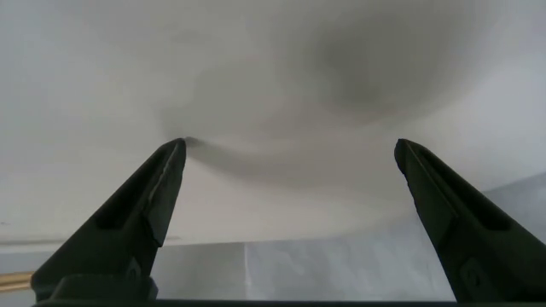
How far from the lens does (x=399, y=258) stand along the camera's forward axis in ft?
1.87

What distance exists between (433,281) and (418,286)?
0.105 feet

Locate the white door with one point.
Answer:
[281,94]

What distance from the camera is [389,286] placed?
0.58 m

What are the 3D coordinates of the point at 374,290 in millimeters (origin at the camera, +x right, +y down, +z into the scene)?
(222, 298, 597)

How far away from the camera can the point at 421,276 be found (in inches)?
21.10

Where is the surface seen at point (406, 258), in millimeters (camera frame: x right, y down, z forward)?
(274, 215, 560)

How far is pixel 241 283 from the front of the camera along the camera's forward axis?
2.798 ft

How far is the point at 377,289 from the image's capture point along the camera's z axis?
0.59 m

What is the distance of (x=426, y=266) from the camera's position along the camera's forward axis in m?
0.53

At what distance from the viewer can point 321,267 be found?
695mm

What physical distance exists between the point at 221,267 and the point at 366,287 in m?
0.41

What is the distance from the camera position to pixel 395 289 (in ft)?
1.86

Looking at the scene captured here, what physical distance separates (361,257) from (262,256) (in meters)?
0.32
